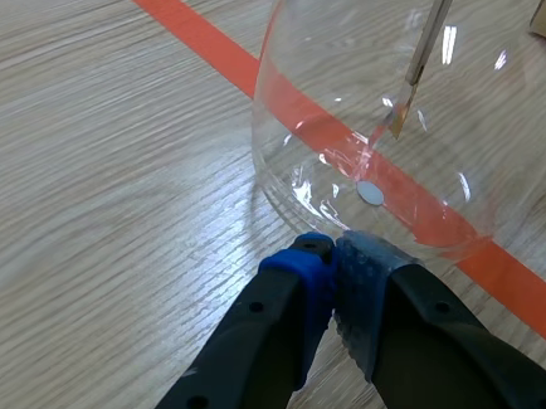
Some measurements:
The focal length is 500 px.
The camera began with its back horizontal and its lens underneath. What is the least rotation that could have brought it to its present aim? around 39°
